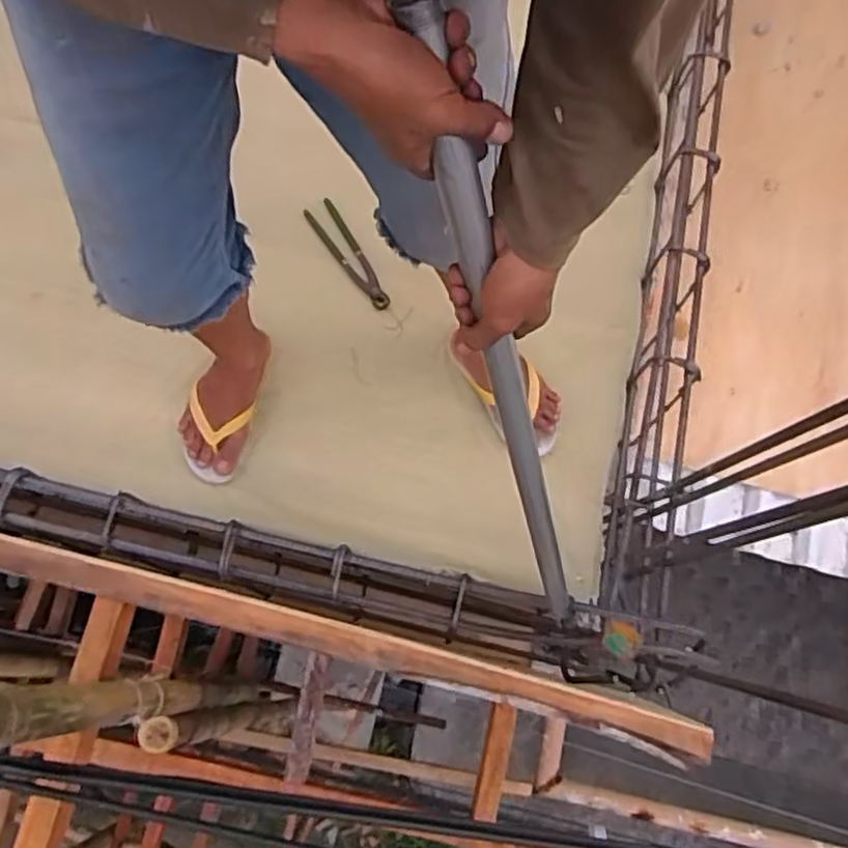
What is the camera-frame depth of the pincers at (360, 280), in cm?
121.0
